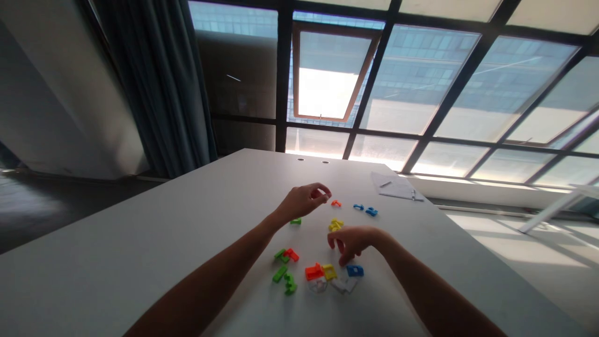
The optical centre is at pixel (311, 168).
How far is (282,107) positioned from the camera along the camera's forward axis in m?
1.535

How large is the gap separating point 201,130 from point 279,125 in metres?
0.828

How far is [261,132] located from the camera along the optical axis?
171.2cm

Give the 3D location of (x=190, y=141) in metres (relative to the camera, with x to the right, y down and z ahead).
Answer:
(-1.283, -0.377, 1.554)

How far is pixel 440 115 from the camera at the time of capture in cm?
152.3

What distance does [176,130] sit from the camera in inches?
56.57

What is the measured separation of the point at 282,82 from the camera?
1.367 meters

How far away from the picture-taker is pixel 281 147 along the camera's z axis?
5.759 feet

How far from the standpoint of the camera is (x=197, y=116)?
4.808 ft

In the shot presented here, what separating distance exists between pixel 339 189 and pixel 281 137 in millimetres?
1225

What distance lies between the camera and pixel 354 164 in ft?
3.579

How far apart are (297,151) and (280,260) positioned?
1.583m

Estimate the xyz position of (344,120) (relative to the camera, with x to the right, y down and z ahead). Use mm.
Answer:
(455, -868, 2000)

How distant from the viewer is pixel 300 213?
298mm

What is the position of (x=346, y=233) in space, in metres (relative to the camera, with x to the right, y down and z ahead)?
(0.087, 0.212, 0.360)

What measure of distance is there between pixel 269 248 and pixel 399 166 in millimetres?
2034
